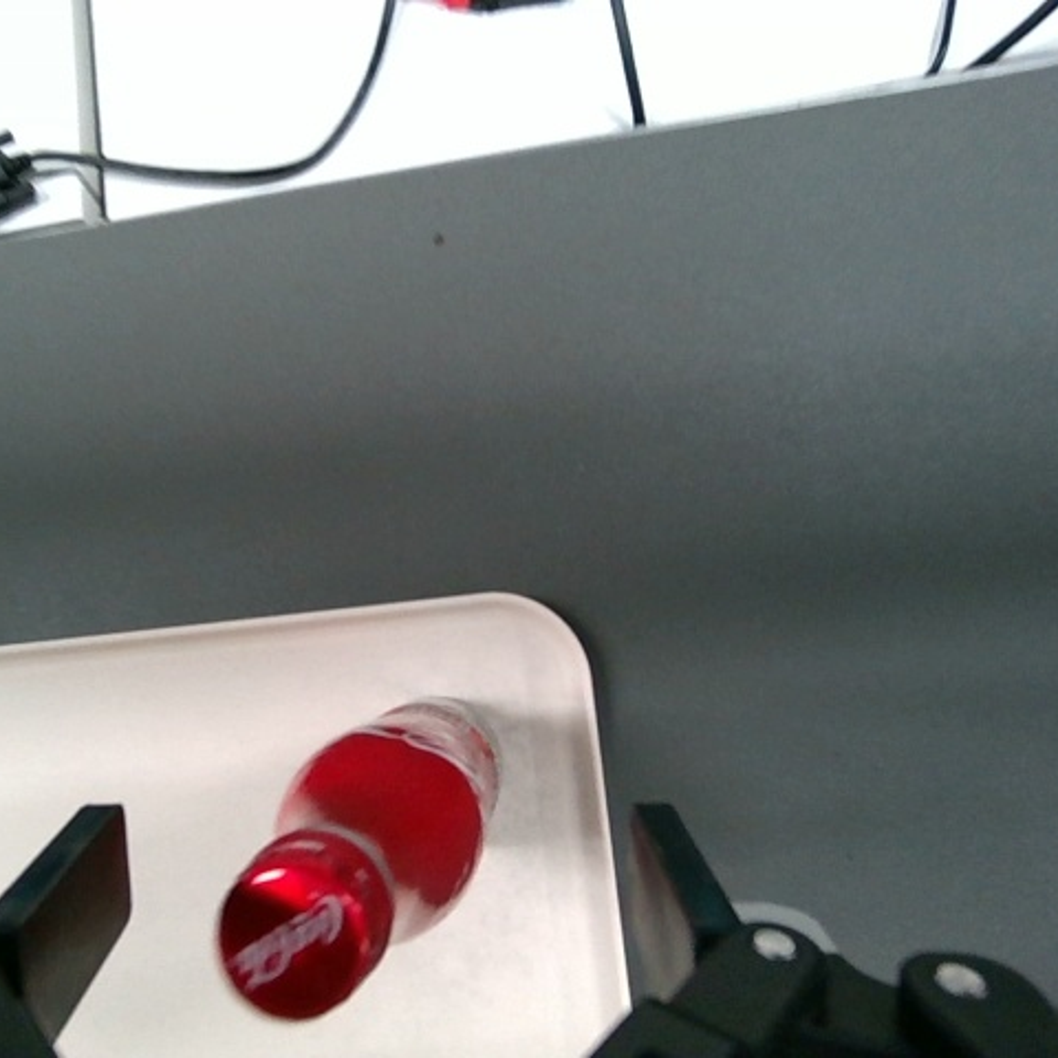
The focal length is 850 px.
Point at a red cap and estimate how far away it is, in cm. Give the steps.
Location: (307, 915)
Opposite edges: (245, 869), (364, 976)
Size in the image = sqrt((364 - 245)^2 + (976 - 869)^2) = 160 px
Real size: about 3.0 cm
Depth = focal length * real size / size in the image = 850 * 3.0 / 160 = 15.9 cm
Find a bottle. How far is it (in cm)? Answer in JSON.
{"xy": [371, 858], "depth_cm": 17.3}
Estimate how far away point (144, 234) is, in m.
0.358
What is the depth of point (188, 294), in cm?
35.2
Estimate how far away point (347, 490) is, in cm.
33.3
